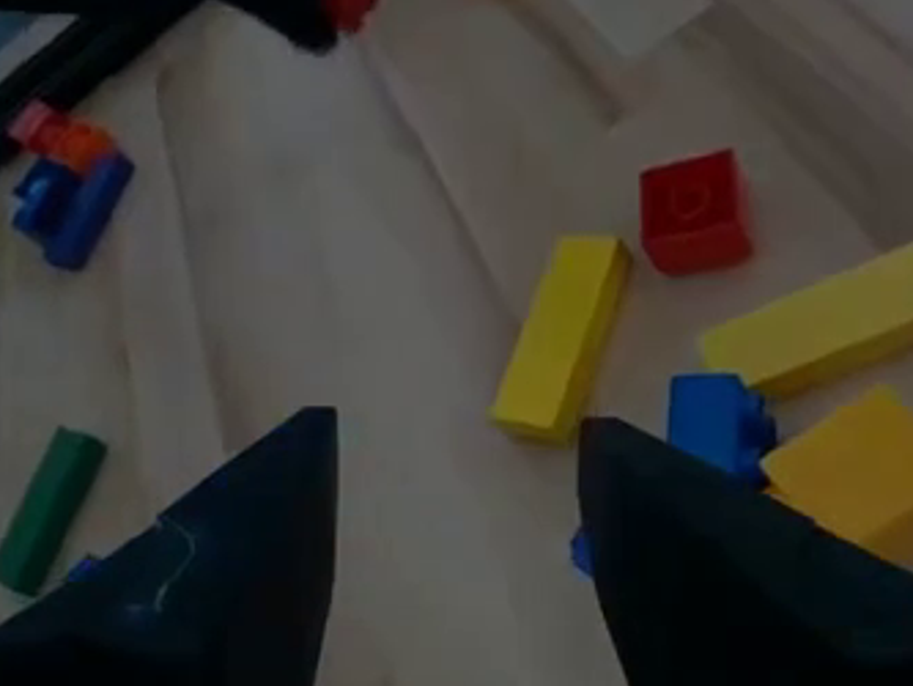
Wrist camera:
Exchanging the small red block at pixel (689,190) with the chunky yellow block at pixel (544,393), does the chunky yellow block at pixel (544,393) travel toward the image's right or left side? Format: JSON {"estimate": "right"}
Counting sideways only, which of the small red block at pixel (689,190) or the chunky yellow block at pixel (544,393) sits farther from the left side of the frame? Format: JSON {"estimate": "the small red block"}
